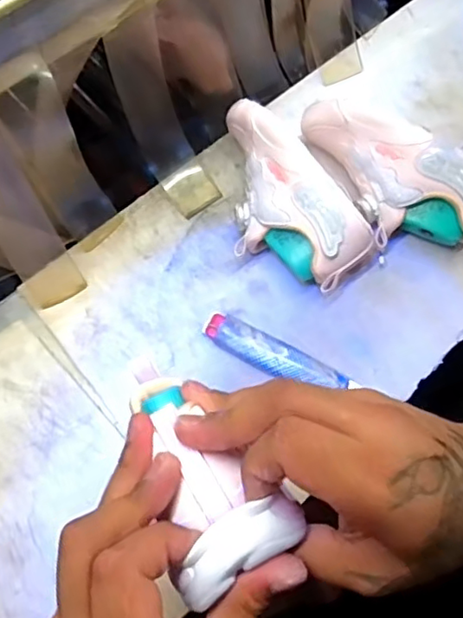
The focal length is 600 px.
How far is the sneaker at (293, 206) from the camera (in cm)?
52.7
